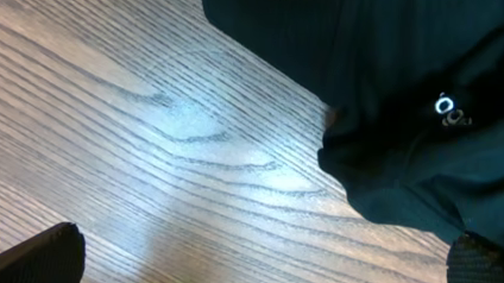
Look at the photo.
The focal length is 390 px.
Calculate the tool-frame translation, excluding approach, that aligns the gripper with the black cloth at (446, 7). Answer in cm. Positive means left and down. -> (-7, -4)
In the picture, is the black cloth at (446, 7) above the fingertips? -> yes
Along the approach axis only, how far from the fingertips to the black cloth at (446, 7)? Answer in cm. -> 8
